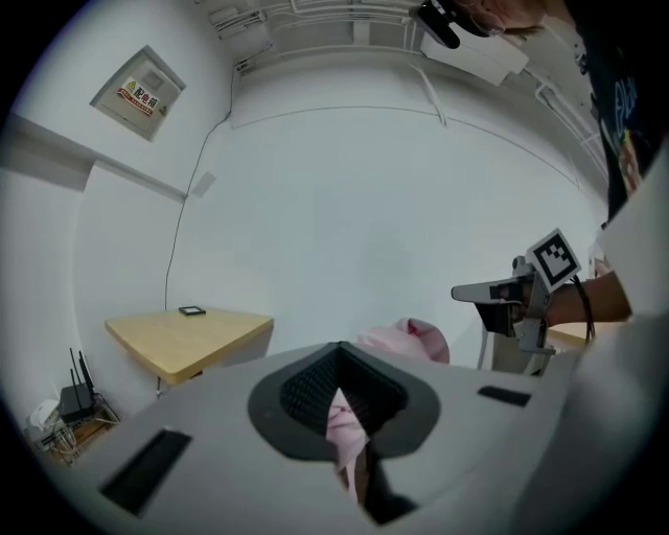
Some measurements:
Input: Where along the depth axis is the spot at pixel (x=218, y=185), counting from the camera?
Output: about 859 mm
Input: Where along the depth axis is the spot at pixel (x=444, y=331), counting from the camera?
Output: about 722 mm
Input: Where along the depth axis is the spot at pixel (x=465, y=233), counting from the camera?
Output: about 727 mm
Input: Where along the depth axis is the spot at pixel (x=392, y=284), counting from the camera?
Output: about 761 mm
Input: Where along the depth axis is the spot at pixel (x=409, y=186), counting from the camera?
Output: about 762 mm
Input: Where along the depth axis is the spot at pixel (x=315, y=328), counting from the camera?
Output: about 791 mm
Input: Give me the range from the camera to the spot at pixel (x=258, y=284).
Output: about 819 mm
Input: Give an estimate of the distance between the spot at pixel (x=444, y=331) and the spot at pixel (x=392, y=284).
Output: about 406 mm
